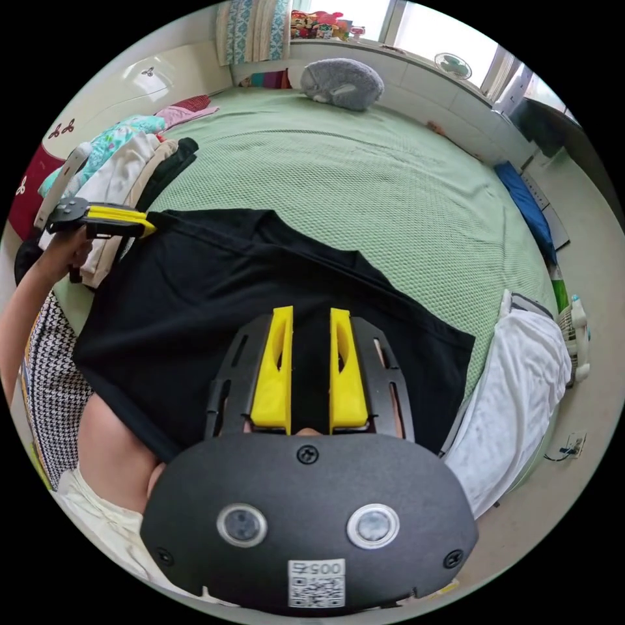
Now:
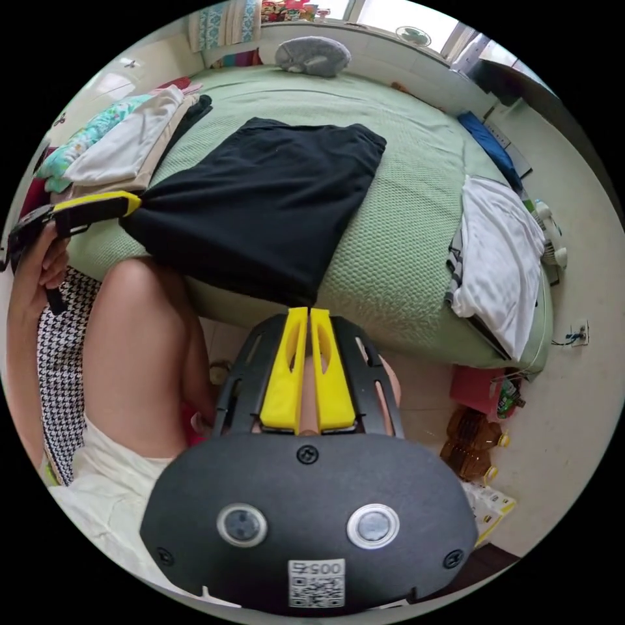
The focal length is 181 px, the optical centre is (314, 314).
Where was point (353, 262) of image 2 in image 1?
hidden
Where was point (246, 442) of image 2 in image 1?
on the gripper
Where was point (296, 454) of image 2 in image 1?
on the gripper
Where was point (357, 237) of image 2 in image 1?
hidden
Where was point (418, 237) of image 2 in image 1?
hidden
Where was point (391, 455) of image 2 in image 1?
on the gripper
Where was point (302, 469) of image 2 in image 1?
on the gripper
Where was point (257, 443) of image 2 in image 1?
on the gripper
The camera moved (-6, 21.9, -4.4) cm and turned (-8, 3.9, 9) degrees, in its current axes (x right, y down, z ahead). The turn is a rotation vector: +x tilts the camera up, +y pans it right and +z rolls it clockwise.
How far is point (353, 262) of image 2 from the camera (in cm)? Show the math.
Same point in image 1: hidden, so can't triangulate
Depth ≈ 21.7 cm
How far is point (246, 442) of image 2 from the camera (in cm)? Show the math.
Same point in image 1: it moves with the camera, so can't triangulate
Depth ≈ 4.6 cm
